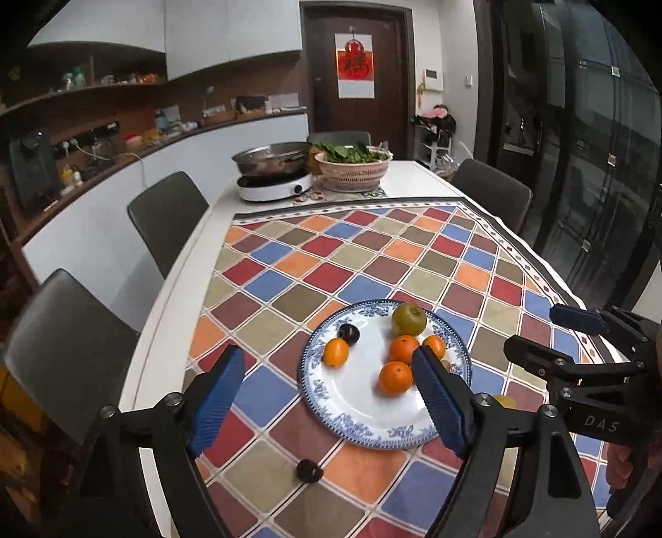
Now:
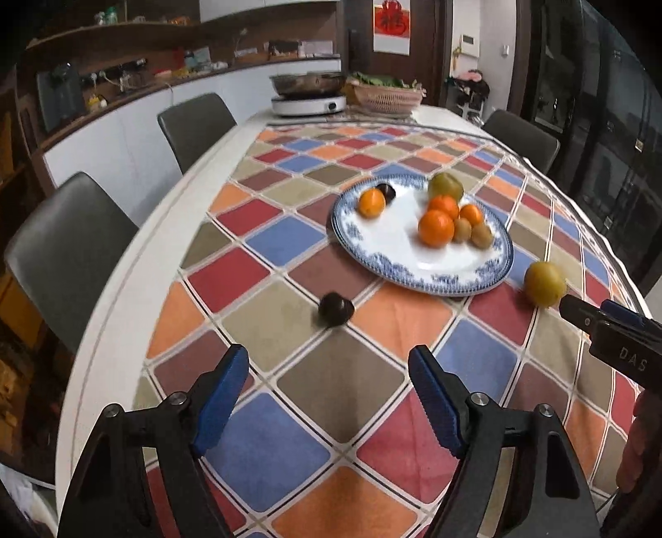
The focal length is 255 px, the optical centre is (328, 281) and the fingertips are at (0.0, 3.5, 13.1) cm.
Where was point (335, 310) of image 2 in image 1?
[308, 476]
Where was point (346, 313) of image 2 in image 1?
[317, 476]
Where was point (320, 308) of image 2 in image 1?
[296, 470]
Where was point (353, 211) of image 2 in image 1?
[319, 363]
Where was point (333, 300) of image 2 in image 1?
[306, 468]
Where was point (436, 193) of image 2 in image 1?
[399, 330]
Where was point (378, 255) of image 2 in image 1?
[342, 416]
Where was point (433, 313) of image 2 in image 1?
[389, 462]
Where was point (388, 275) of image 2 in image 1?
[350, 438]
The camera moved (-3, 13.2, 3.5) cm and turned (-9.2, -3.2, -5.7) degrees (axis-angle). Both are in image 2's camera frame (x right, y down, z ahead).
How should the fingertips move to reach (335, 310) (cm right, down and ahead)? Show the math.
Match in image 1: (308, 476)
Lens distortion: too large to triangulate
Depth ≈ 18.6 cm
Right of the camera = (x - centre x) * depth / focal length = (335 - 328) * 18.6 / 255 = 0.5 cm
Down from the camera = (y - centre y) * depth / focal length = (310 - 281) * 18.6 / 255 = 2.1 cm
Offset = (right, down, depth) - fingertips = (0.5, 2.1, 18.6) - (0.0, 3.5, 13.1) = (0.5, -1.4, 5.5) cm
Would closing now pinch that exact spot? no
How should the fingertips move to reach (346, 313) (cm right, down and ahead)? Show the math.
Match in image 1: (317, 476)
Lens distortion: too large to triangulate
Depth ≈ 18.7 cm
Right of the camera = (x - centre x) * depth / focal length = (346 - 328) * 18.7 / 255 = 1.3 cm
Down from the camera = (y - centre y) * depth / focal length = (313 - 281) * 18.7 / 255 = 2.3 cm
Offset = (right, down, depth) - fingertips = (1.3, 2.3, 18.7) - (0.0, 3.5, 13.1) = (1.3, -1.2, 5.6) cm
Would closing now pinch that exact spot? no
